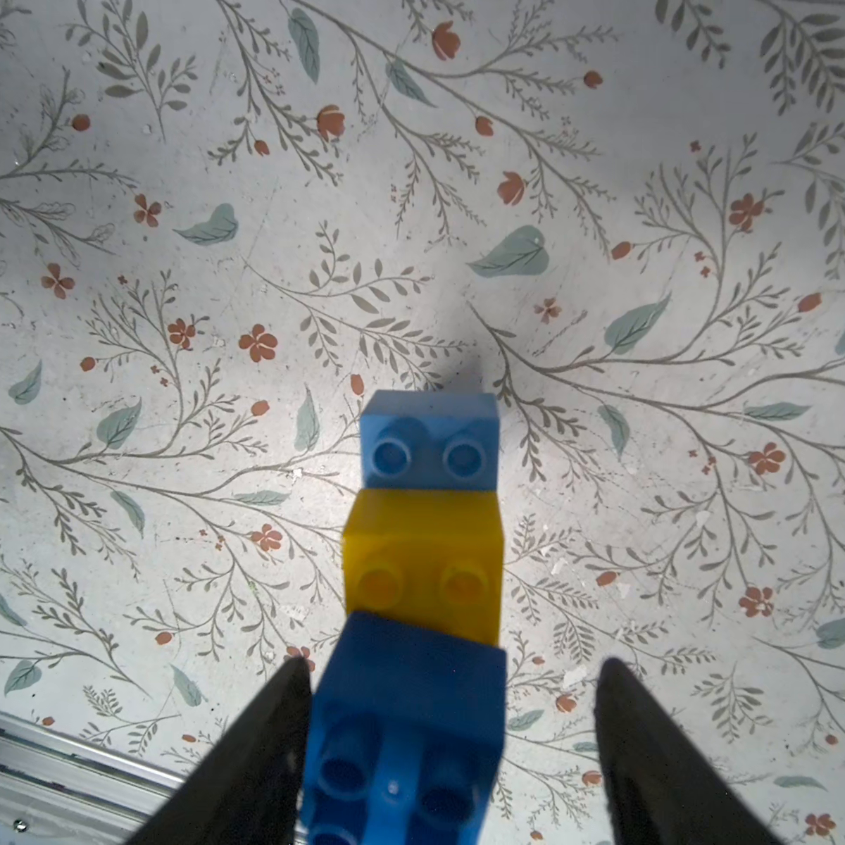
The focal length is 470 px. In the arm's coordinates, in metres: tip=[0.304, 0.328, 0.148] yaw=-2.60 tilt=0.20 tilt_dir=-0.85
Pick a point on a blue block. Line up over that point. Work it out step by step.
Blue block: pixel (410, 699)
Going straight down, the gripper lands at: (460, 683)
Offset right in the image: about -0.009 m
Offset up in the image: about 0.011 m (as if seen from straight overhead; perspective puts the point's pixel below the landing spot)
Image right, in the arm's axes = (cos(yaw), sin(yaw)) = (cos(-2.60), sin(-2.60)) = (-0.857, -0.516)
Image up, in the arm's axes = (-sin(yaw), cos(yaw)) = (0.516, -0.857)
Move = offset right * image right + offset up * image up = -0.009 * (-0.857, -0.516) + 0.011 * (0.516, -0.857) = (0.013, -0.005) m
Target = tip + move = (0.304, 0.328) + (0.013, -0.005) = (0.317, 0.323) m
Distance to move = sqrt(0.013^2 + (-0.005)^2) = 0.014 m
Lined up to begin with (within 0.02 m)? 0.014 < 0.02, so yes
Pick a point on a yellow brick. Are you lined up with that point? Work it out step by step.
Yellow brick: pixel (419, 538)
Going straight down, the gripper lands at: (460, 683)
Offset right in the image: about -0.009 m
Offset up in the image: about 0.028 m
Image right, in the arm's axes = (cos(yaw), sin(yaw)) = (cos(-2.60), sin(-2.60)) = (-0.857, -0.516)
Image up, in the arm's axes = (-sin(yaw), cos(yaw)) = (0.516, -0.857)
Move = offset right * image right + offset up * image up = -0.009 * (-0.857, -0.516) + 0.028 * (0.516, -0.857) = (0.022, -0.019) m
Target = tip + move = (0.304, 0.328) + (0.022, -0.019) = (0.326, 0.309) m
Distance to move = sqrt(0.022^2 + (-0.019)^2) = 0.029 m
Lined up (within 0.02 m)? 0.029 >= 0.02, so no
